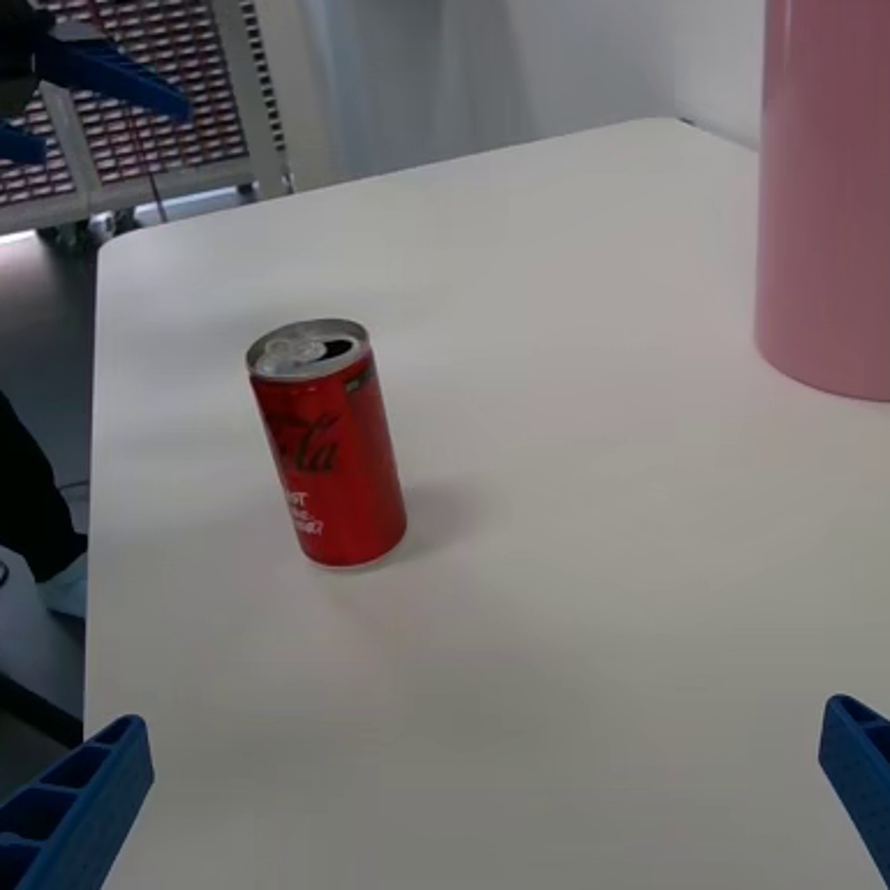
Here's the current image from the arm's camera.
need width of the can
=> About 50 mm.
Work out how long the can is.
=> It's about 111 mm long.
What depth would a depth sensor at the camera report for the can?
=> It's roughly 371 mm from the lens.
